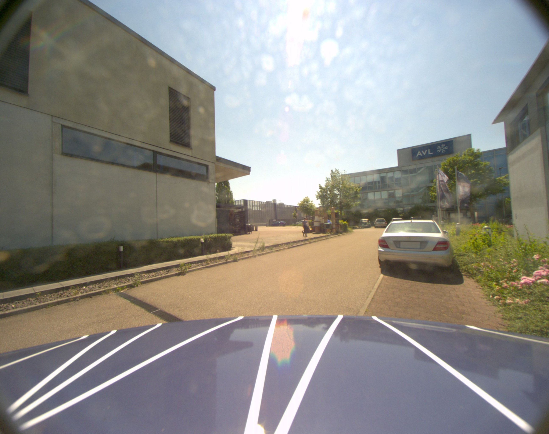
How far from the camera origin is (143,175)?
7814 millimetres

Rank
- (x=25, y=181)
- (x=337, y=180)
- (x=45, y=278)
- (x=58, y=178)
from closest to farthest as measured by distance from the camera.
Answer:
(x=45, y=278) < (x=25, y=181) < (x=58, y=178) < (x=337, y=180)

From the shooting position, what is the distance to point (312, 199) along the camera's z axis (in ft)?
145

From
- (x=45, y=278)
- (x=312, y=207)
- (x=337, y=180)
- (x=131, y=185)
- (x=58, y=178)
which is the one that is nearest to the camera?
(x=45, y=278)

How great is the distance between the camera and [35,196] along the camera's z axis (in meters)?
5.55

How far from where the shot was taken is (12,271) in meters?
4.46

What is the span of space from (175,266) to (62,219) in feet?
11.6

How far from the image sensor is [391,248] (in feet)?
17.1

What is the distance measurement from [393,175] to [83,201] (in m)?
43.7

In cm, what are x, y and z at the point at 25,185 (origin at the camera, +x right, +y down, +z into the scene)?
(-702, -93, 541)

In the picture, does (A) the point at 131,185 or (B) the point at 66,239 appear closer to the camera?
(B) the point at 66,239

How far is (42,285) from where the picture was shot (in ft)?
15.8

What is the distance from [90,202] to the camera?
650 cm

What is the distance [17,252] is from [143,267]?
2.94m

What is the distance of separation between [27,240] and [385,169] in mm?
44848

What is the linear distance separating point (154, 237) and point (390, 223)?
3698 cm

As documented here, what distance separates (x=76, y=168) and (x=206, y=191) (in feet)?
15.9

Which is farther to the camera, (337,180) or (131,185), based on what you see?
(337,180)

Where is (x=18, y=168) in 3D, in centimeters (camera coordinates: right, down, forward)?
(-709, -139, 531)

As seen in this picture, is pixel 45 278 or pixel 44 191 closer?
pixel 45 278

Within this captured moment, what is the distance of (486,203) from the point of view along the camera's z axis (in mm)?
30495

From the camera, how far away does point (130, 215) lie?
24.3ft

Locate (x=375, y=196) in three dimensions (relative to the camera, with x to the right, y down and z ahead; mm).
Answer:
(20120, -4591, 39021)
